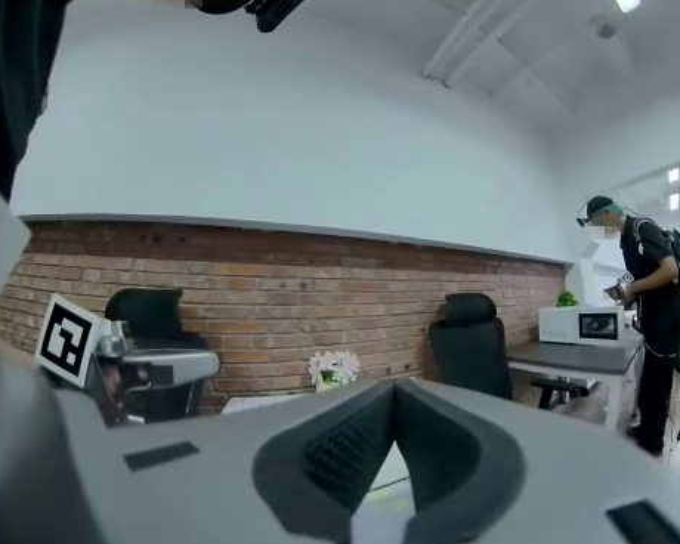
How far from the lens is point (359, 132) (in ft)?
3.406

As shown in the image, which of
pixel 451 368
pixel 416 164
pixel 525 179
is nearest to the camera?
pixel 451 368

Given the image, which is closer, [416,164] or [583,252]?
[416,164]

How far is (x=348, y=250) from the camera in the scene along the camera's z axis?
3.533 ft

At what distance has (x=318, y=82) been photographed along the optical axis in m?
1.026

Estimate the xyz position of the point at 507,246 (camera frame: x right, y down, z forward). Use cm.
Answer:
(111.4, -17.6, 120.9)

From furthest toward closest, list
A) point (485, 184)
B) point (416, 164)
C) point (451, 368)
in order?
point (485, 184)
point (416, 164)
point (451, 368)

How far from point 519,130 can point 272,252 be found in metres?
2.613

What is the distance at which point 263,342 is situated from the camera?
0.916 metres

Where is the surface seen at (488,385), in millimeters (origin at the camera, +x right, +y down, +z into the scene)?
(739, 605, 909)

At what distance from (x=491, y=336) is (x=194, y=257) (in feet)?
4.967

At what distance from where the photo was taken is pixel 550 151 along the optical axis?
1678 mm

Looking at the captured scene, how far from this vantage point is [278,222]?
0.871 meters

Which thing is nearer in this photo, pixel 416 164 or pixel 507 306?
pixel 416 164

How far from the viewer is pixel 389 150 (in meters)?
1.067

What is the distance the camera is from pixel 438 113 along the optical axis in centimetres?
124.0

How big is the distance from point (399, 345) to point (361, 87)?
1481 millimetres

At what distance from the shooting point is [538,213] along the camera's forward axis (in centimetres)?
141.2

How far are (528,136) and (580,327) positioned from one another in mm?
2122

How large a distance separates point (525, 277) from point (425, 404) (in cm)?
199.9

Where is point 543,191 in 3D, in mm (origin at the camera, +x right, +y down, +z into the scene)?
(1933, -807, 1508)

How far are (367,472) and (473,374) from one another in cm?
115.3

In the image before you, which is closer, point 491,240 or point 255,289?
point 255,289
